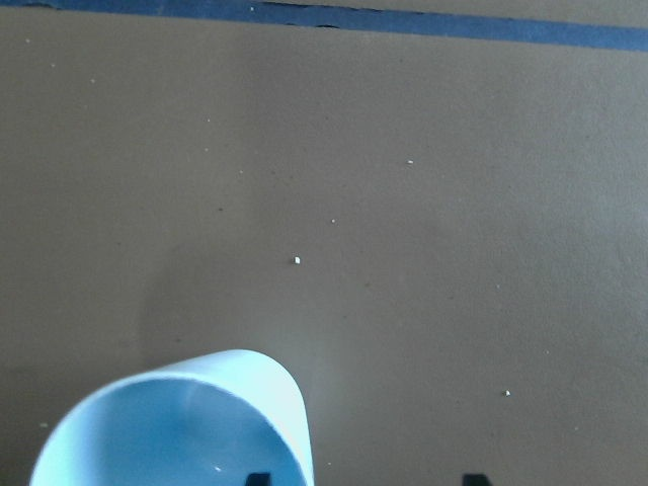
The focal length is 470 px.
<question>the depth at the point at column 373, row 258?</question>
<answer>Roughly 20.3 centimetres.</answer>
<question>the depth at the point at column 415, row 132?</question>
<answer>Roughly 20.4 centimetres.</answer>
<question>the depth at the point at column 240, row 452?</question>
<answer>Roughly 20.1 centimetres.</answer>
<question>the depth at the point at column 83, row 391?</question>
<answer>Roughly 20.6 centimetres.</answer>
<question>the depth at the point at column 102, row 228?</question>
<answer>Roughly 20.9 centimetres.</answer>
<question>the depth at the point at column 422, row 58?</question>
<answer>Roughly 20.5 centimetres.</answer>
